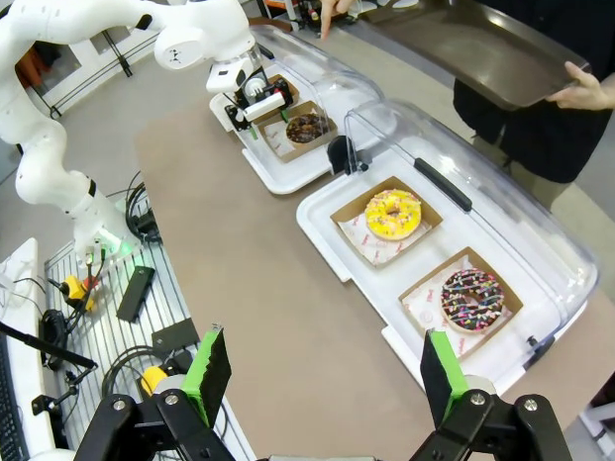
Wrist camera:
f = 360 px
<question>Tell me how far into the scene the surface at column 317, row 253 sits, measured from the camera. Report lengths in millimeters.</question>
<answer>615 millimeters</answer>
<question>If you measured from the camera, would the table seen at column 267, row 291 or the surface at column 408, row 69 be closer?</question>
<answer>the table seen at column 267, row 291</answer>
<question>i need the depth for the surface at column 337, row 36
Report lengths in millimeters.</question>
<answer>2742 millimeters</answer>
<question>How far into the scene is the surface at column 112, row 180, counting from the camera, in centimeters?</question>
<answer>226.8 centimeters</answer>
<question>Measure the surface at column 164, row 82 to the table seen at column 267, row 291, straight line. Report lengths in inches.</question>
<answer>115.9 inches</answer>
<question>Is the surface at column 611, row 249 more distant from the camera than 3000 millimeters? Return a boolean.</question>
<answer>false</answer>
